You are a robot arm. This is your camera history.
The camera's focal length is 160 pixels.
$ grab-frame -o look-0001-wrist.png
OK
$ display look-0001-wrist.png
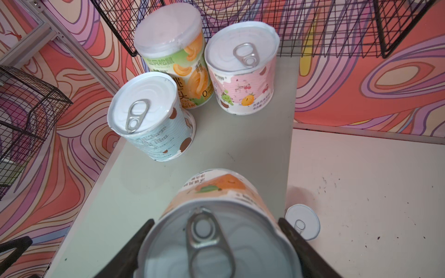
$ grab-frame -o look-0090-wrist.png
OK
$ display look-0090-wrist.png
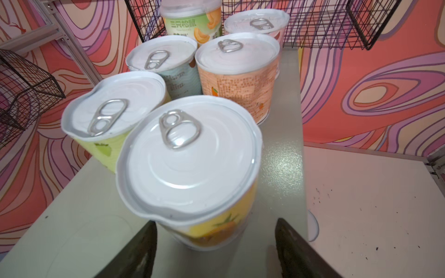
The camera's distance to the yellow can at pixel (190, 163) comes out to 7.7 centimeters.
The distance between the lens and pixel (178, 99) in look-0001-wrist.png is 15.2 centimeters.
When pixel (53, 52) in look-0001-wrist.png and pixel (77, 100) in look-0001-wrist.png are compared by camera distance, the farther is pixel (77, 100) in look-0001-wrist.png.
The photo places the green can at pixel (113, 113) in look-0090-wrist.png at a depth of 11.1 centimeters.
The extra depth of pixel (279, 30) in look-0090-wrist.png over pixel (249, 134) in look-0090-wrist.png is 8.3 centimeters.
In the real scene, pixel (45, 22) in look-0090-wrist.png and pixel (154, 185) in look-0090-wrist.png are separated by 74.9 centimeters, point to point.
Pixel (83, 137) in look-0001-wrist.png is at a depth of 63.5 centimeters.
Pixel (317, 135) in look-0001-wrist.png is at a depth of 51.9 centimeters.
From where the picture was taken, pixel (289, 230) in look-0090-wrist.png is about 8.0 centimeters away.
